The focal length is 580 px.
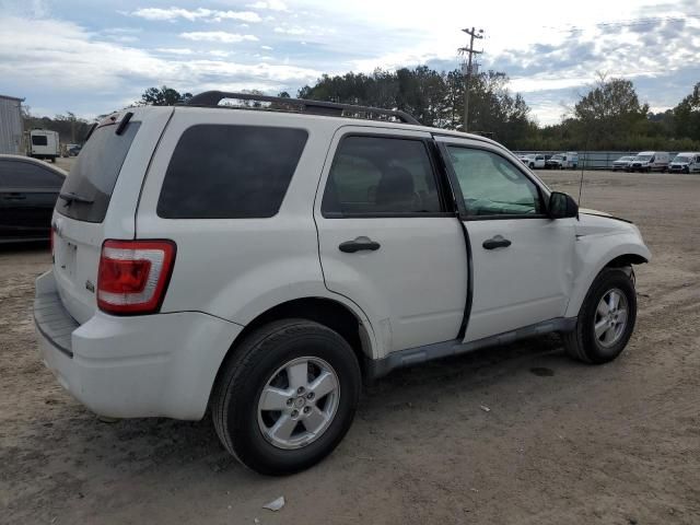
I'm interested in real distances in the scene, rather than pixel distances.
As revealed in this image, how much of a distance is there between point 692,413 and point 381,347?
2213 millimetres

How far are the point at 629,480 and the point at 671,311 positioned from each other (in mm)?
3916

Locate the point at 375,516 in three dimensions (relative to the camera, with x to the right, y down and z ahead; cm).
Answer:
(12, 120, 273)

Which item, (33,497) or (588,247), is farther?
(588,247)

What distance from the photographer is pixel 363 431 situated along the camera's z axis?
3.57m

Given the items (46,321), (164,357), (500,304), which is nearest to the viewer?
(164,357)

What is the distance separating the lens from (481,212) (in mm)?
3807

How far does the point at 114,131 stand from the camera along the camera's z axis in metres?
2.99

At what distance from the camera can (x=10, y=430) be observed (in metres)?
3.50

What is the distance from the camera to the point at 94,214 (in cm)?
277

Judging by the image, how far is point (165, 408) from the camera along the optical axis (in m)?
2.68

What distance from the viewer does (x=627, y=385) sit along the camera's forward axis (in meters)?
4.32

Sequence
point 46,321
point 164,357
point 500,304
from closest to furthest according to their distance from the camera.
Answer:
point 164,357 < point 46,321 < point 500,304

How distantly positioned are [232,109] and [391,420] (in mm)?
2143

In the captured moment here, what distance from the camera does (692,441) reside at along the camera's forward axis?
346 cm

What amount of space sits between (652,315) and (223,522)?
5215 mm

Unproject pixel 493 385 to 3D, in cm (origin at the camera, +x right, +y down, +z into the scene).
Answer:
(107, 92, 431)

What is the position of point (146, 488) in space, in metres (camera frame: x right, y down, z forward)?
(-1.04, 1.15, 2.95)

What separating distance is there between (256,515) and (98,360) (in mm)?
1031

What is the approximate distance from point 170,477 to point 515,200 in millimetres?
2863

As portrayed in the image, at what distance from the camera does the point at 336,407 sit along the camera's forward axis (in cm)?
312

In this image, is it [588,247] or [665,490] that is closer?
[665,490]
